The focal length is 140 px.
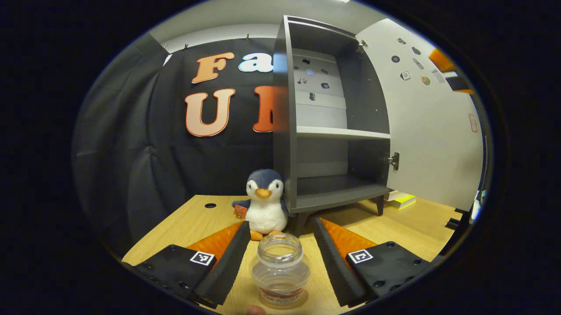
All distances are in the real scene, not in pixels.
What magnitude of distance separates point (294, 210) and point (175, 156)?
2.469ft

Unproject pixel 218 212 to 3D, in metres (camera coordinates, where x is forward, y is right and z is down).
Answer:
(0.497, -0.246, 0.244)

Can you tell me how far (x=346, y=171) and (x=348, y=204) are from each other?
0.175 meters

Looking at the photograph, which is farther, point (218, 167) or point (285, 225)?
point (218, 167)

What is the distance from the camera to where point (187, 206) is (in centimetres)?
50.2

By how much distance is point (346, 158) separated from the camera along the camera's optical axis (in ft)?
1.954

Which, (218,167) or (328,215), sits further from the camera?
(218,167)

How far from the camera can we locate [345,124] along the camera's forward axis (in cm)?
62.1

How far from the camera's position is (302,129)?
0.299 meters

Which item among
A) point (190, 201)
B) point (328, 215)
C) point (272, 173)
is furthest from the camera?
point (190, 201)

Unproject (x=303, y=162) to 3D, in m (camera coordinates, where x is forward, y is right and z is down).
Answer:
(0.561, 0.098, 0.011)

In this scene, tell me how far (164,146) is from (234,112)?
488 mm

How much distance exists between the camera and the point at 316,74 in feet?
1.921

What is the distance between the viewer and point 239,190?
721 millimetres

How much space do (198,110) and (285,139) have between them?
0.619 meters

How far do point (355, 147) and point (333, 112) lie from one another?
0.713 feet

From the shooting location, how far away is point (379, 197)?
1.240 feet

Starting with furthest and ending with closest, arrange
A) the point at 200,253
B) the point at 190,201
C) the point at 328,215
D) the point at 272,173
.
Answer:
the point at 190,201 → the point at 328,215 → the point at 272,173 → the point at 200,253

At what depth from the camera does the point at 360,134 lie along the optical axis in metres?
0.323

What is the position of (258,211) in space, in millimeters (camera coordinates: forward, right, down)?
(351, -56, 160)

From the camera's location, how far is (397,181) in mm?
311

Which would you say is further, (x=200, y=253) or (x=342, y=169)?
(x=342, y=169)

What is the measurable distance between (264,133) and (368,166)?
514 mm
